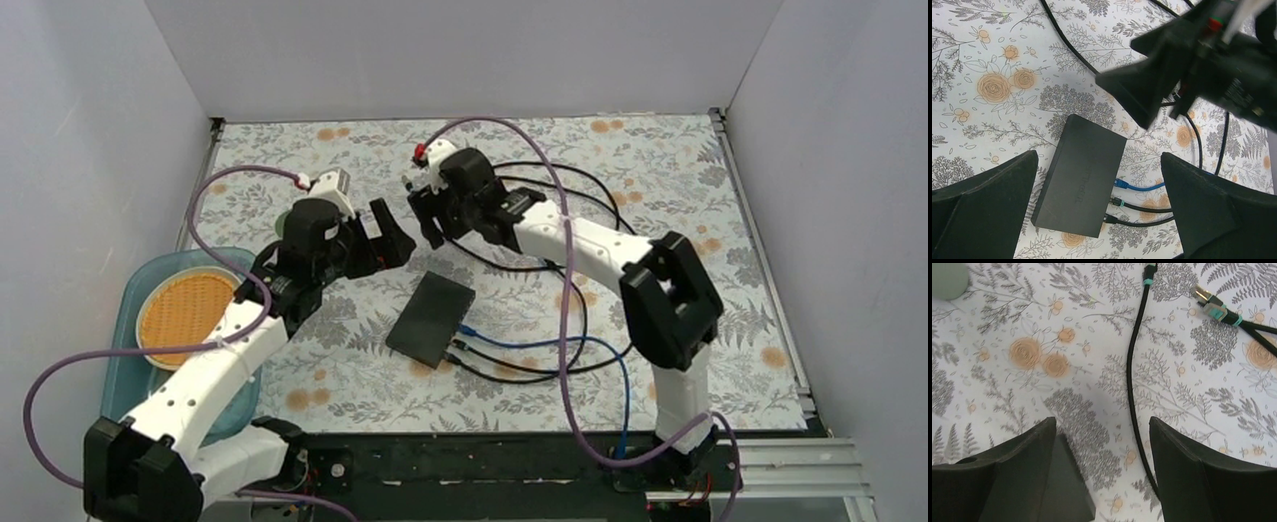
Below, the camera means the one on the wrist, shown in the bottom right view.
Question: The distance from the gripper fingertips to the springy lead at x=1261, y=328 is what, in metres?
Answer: approx 0.231 m

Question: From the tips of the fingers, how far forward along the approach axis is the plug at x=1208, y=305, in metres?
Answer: I'd say 0.148 m.

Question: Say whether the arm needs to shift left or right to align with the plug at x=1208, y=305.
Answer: Confirmed: right.

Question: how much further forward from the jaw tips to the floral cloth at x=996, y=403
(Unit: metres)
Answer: 0.076 m.

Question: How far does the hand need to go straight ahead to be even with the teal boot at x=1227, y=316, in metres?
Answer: Something like 0.139 m.

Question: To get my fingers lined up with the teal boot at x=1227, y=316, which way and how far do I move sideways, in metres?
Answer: About 0.139 m right.

